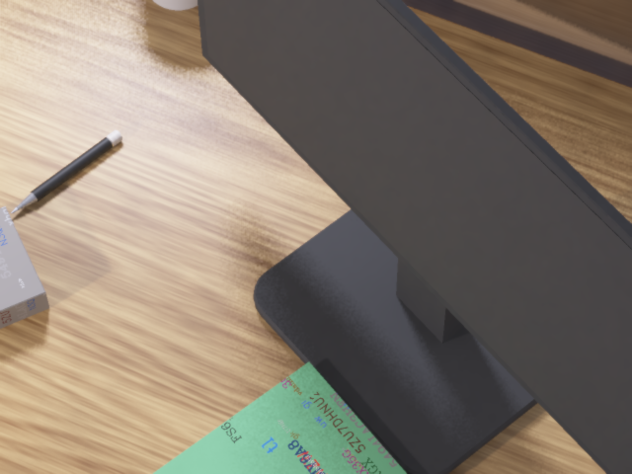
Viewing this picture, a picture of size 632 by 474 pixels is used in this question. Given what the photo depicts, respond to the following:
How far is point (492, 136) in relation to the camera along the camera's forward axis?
1453 millimetres

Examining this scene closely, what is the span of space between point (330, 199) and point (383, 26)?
1.284 ft

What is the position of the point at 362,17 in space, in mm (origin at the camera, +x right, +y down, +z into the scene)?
(31, -143, 1507)

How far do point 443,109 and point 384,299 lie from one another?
34.7 centimetres

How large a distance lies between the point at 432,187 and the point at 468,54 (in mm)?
366

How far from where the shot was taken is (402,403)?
5.795 feet

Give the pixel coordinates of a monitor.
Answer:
(449,232)

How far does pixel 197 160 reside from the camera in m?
1.882

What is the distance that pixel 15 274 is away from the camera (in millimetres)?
1802

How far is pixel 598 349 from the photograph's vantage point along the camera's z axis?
1517mm

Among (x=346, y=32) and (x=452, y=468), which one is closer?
(x=346, y=32)

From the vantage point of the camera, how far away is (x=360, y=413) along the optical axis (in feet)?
5.783

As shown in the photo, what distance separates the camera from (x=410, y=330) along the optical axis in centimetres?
179.6

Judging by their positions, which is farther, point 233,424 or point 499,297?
point 233,424

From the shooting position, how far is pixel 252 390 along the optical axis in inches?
70.21

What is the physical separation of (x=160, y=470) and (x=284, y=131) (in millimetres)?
273

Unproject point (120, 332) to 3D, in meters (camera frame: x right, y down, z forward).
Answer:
(-0.152, 0.075, 1.808)

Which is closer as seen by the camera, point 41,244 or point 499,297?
point 499,297
